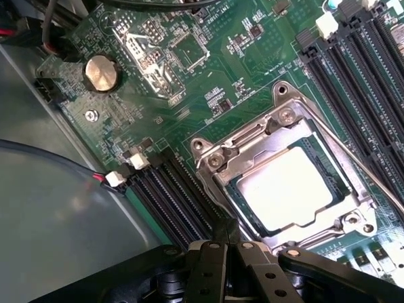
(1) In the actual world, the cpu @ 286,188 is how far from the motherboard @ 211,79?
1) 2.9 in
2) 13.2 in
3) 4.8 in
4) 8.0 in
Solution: 1) 2.9 in
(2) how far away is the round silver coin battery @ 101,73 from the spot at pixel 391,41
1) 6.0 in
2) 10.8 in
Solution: 1) 6.0 in
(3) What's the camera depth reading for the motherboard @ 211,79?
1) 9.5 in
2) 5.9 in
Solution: 2) 5.9 in
